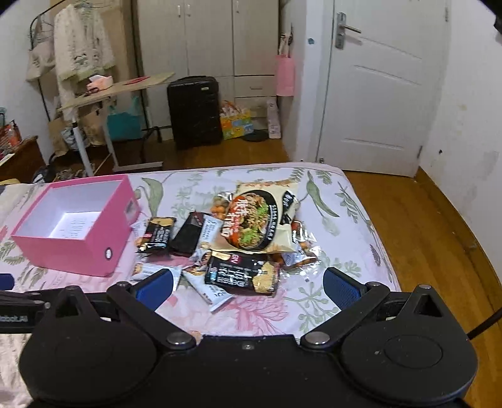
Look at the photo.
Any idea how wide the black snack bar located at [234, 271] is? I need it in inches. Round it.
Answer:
2 in
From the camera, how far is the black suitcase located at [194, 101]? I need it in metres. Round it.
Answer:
1.50 m
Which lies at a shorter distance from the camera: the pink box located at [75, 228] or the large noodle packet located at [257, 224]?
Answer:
The large noodle packet
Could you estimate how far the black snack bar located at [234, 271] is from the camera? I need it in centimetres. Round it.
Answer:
37 cm
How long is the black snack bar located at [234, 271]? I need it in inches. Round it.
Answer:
5 in
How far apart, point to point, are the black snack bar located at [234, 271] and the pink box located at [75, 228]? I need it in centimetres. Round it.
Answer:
46 cm
